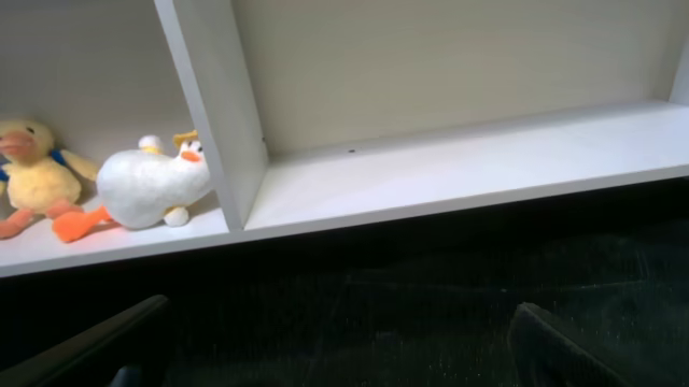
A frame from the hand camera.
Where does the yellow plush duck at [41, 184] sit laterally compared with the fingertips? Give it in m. left by 0.343
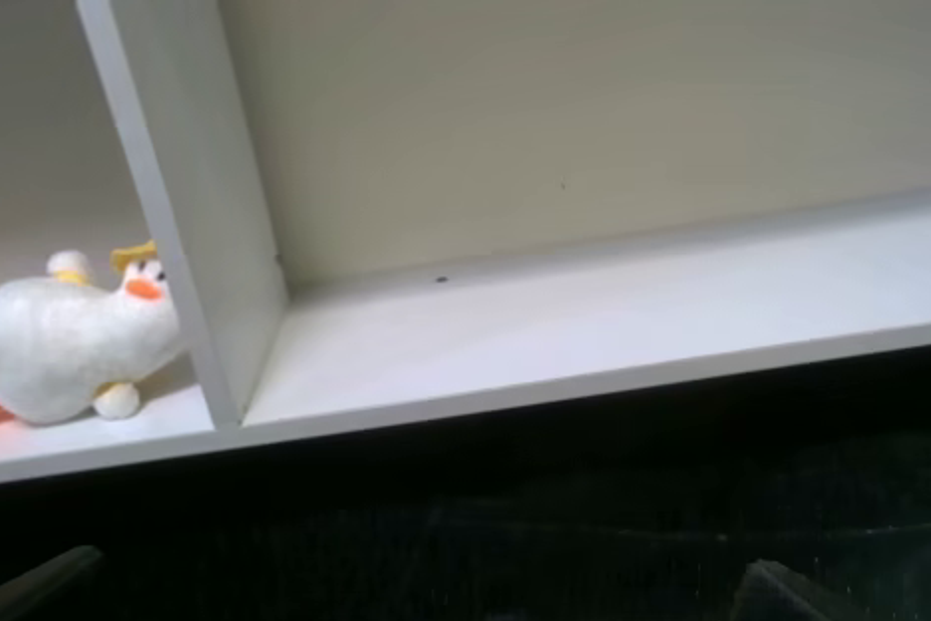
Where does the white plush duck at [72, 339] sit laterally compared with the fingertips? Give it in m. left by 0.186
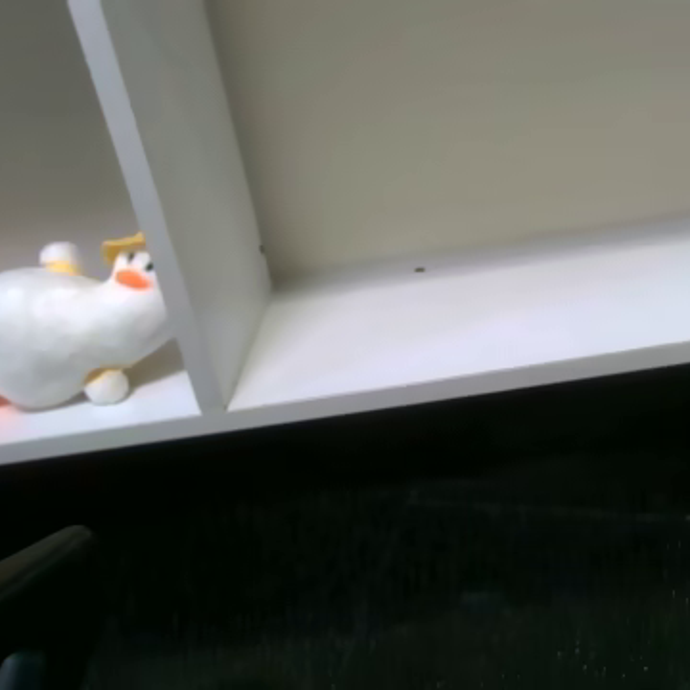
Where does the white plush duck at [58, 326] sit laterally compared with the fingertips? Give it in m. left by 0.189
